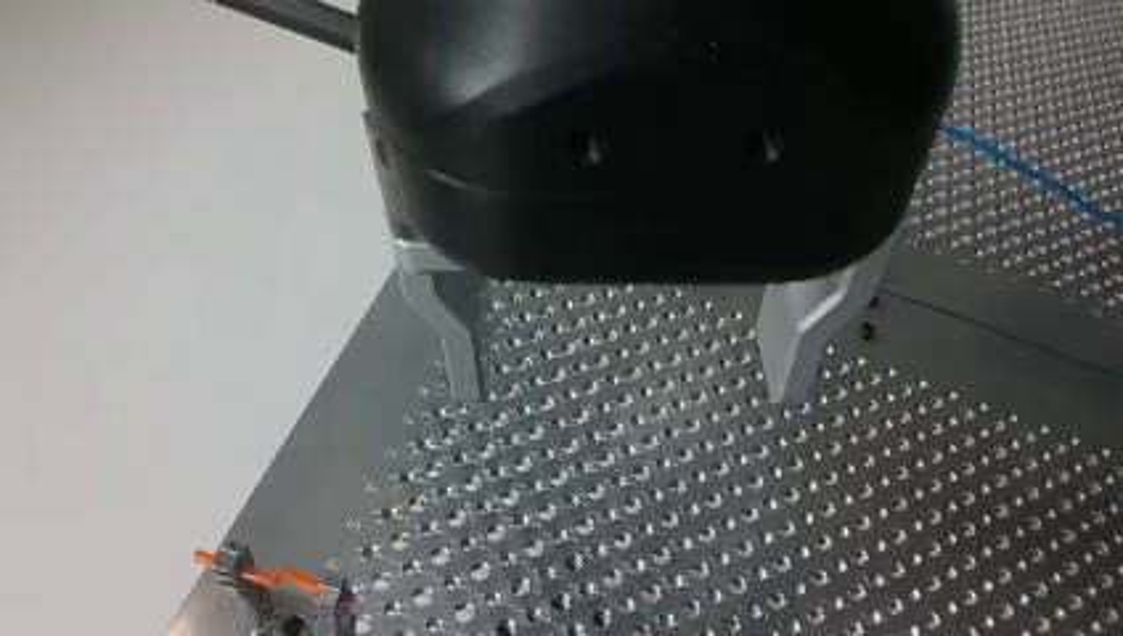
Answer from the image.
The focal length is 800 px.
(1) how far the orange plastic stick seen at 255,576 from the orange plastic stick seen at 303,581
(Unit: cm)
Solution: 1.1
